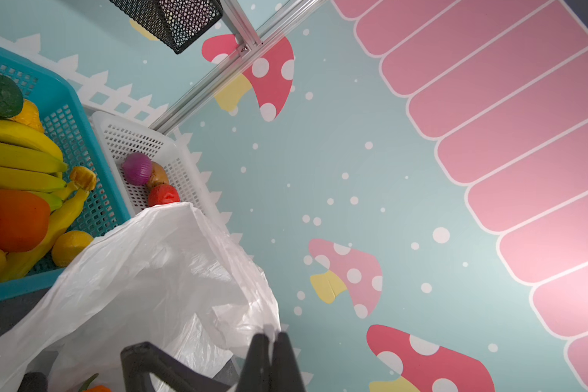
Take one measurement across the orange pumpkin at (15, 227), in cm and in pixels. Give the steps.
True span ≈ 7.1 cm
Endpoints: (15, 190), (15, 251)
Apparent span = 251 - 190 = 61 px
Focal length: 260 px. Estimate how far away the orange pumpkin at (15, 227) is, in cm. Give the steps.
Distance = focal length × true span / apparent span = 260 × 7.1 / 61 = 30.3 cm
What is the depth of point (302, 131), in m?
0.633
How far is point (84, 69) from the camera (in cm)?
49.5
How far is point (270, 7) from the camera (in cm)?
60.3
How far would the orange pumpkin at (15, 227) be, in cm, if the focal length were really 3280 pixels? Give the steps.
Distance = focal length × true span / apparent span = 3280 × 7.1 / 61 = 381.8 cm
